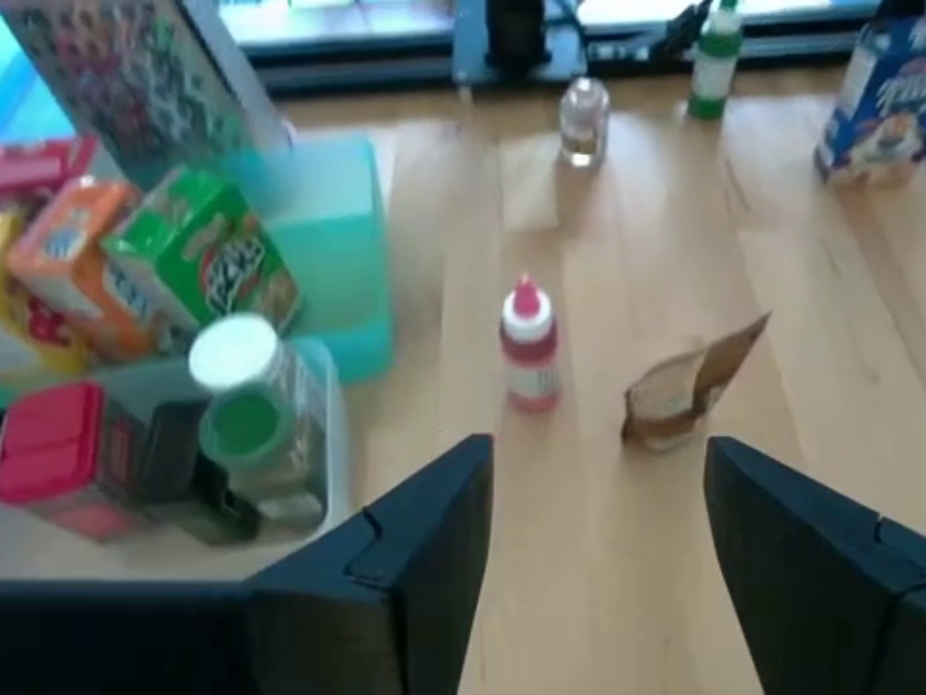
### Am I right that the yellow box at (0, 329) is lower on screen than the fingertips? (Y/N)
N.

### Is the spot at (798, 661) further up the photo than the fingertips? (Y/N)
N.

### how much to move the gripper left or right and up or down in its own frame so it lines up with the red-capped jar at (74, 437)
Shift 256 mm to the left and 97 mm down.

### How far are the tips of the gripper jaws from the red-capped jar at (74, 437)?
The gap is 335 mm.

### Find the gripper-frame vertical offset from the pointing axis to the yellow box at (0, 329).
For the arm to point straight at the yellow box at (0, 329), its up/down shift in the gripper frame is 46 mm down.

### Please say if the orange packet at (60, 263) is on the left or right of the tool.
Left, as far as I can tell.

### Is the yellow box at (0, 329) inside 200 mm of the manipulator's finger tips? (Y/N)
N

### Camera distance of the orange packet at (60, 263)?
It's roughly 333 mm from the lens.

